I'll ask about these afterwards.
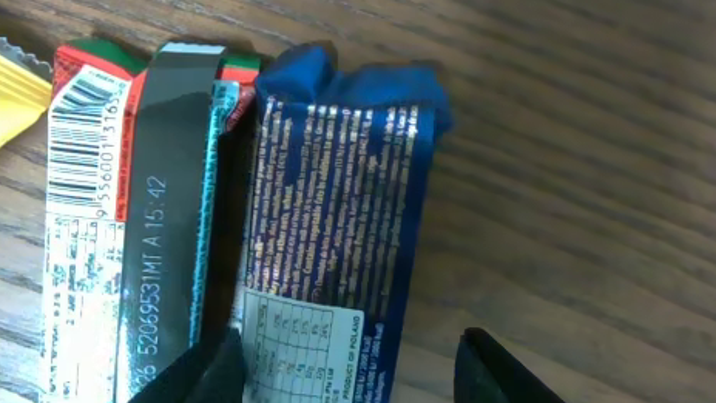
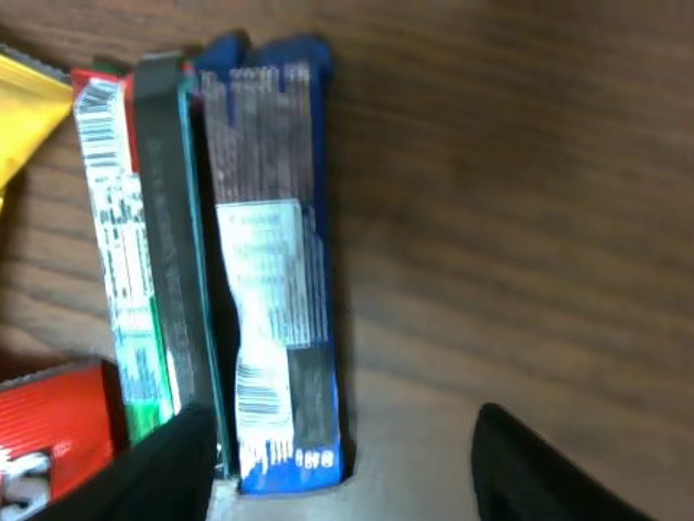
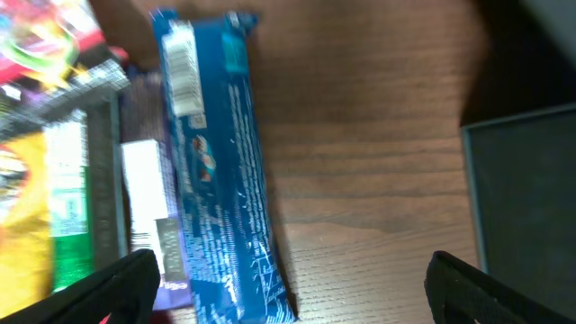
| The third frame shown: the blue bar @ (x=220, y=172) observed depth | 13.4 cm |
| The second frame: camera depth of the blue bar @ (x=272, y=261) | 12.7 cm |
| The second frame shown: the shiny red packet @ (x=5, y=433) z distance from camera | 13.8 cm |
